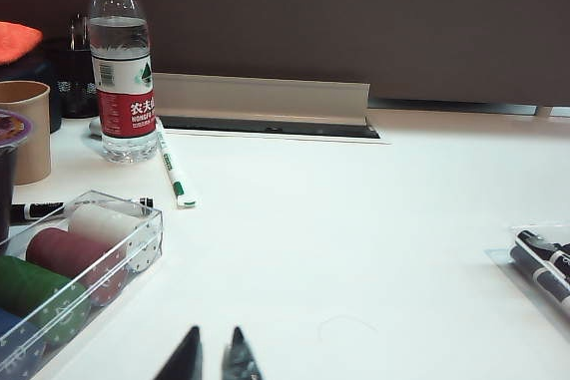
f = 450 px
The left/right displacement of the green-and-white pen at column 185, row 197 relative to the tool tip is seven centimetres to the left.
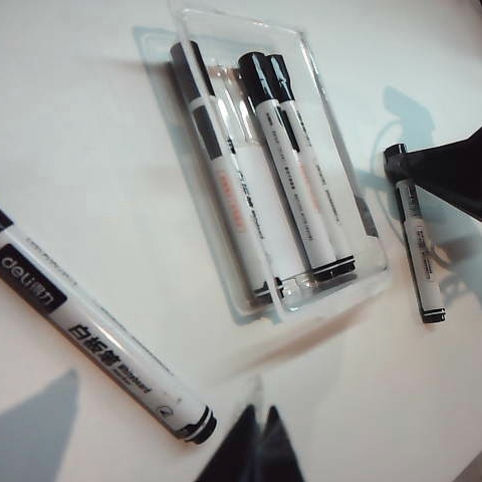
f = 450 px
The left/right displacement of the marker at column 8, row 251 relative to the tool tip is nine centimetres to the left.
